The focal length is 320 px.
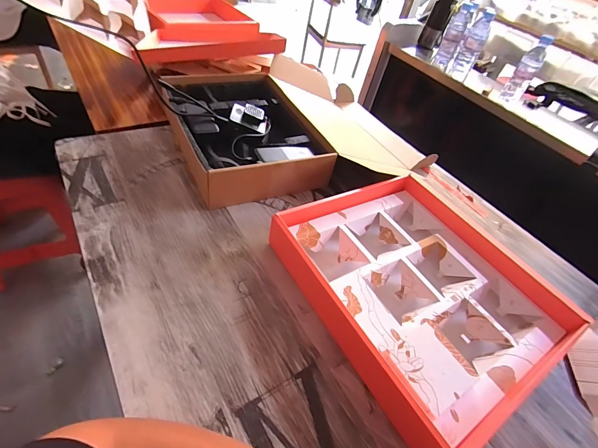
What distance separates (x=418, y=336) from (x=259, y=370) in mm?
207

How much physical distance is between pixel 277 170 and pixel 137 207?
25.1 centimetres

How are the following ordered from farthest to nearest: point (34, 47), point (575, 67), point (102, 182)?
point (34, 47) > point (575, 67) > point (102, 182)

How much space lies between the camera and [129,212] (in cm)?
54.3

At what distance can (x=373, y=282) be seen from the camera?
49.9 cm

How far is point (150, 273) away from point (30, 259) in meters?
1.08

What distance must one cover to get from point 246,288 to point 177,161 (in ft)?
1.11

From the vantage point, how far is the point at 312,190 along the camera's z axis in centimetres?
67.4

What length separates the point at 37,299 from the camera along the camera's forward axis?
3.815 ft

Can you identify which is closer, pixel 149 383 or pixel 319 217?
pixel 149 383

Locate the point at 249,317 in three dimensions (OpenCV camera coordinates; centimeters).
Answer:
(-6.9, 13.1, 45.0)

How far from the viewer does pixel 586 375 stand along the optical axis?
1.526 feet

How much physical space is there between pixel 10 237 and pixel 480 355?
169.8 cm

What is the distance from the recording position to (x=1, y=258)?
1.15 metres

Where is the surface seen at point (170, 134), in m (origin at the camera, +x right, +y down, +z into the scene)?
(-0.290, -0.201, 0.722)

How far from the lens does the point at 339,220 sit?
21.96 inches

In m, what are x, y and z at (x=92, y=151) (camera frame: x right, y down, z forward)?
(-0.412, -0.145, 0.640)

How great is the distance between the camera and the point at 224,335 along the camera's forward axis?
0.42 m

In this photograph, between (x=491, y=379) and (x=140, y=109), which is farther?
(x=140, y=109)

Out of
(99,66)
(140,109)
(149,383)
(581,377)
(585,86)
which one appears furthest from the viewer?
(585,86)

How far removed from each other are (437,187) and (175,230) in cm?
61.0

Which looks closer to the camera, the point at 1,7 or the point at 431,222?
the point at 431,222

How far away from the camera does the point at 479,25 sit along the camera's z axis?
1047mm
